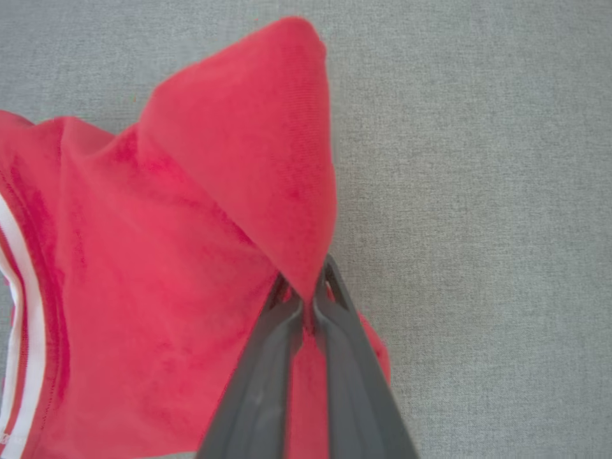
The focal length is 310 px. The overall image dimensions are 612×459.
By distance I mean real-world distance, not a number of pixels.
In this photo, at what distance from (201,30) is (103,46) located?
0.06 metres

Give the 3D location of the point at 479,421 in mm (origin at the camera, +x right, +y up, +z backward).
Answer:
(94, -104, -163)

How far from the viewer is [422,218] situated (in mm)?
175

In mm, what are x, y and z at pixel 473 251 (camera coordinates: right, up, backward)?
(94, -12, -173)

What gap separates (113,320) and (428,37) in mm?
236

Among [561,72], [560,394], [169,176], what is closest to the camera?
[169,176]

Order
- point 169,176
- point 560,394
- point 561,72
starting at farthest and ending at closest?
point 561,72 > point 560,394 > point 169,176

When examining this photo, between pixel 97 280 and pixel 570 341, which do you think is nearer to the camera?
pixel 97 280

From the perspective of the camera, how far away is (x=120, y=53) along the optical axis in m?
0.20

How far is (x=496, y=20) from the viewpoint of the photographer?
196 millimetres

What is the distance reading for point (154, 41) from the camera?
0.652 ft

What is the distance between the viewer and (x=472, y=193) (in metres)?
0.18

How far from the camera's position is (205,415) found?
0.14 metres

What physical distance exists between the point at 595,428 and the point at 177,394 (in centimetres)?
22.7

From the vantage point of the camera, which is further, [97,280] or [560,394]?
[560,394]

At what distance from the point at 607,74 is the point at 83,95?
336mm

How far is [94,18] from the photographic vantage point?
20.7cm

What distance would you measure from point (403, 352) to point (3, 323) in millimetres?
225

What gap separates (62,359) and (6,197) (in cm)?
7.8

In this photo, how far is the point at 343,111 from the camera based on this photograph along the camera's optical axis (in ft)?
0.60

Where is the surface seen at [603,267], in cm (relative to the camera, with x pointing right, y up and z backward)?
(17.4, -2.2, -17.1)

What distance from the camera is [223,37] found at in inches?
7.73

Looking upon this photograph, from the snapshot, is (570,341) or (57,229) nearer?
(57,229)
